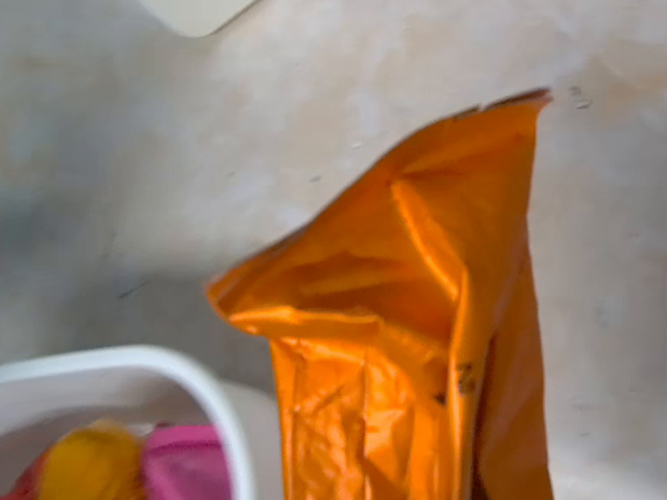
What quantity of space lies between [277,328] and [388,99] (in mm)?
174

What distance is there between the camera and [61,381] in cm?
22.0

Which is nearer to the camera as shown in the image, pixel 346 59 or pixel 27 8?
pixel 346 59

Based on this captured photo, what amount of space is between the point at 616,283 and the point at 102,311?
228 mm

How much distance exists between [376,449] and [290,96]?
0.21 metres

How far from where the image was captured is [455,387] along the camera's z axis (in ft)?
0.27

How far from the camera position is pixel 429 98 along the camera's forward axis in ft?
0.81

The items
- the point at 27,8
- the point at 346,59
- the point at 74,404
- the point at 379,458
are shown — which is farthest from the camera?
the point at 27,8

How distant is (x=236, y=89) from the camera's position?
0.29 m

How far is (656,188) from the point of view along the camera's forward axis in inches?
7.90

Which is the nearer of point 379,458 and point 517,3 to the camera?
point 379,458

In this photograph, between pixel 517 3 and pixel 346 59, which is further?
pixel 346 59

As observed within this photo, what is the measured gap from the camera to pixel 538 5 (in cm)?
23.7

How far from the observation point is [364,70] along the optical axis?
263 mm

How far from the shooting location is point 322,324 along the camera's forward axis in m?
0.10

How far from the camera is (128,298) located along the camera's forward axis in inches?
11.21

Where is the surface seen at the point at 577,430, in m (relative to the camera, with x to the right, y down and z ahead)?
(0.087, 0.060, 0.193)

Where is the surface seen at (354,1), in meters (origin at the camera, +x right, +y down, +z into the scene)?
(0.012, -0.109, 0.273)

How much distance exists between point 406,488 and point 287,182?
187 mm

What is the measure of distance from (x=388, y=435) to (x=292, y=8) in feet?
0.78

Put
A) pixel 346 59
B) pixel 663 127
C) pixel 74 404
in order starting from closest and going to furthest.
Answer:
pixel 663 127, pixel 74 404, pixel 346 59

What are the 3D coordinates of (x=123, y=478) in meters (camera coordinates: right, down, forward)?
(-0.072, 0.076, 0.220)
